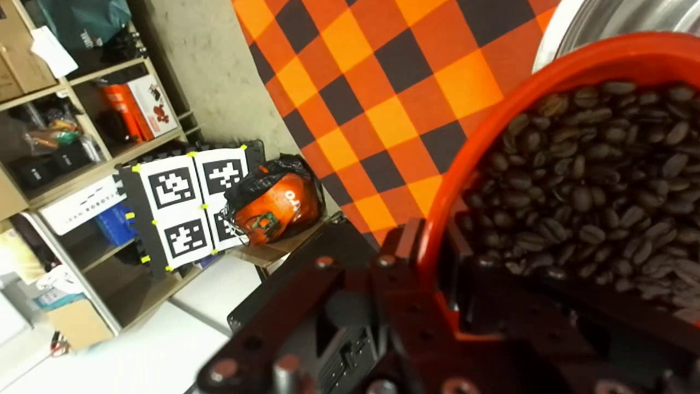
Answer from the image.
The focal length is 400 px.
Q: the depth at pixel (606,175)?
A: 0.17 meters, roughly.
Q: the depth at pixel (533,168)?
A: 0.17 meters, roughly.
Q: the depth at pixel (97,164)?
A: 1.52 meters, roughly.
